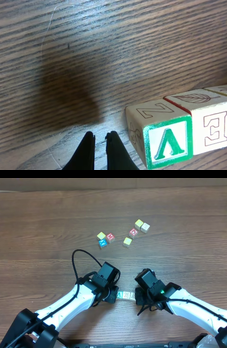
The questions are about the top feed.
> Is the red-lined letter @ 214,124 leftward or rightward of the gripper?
Right
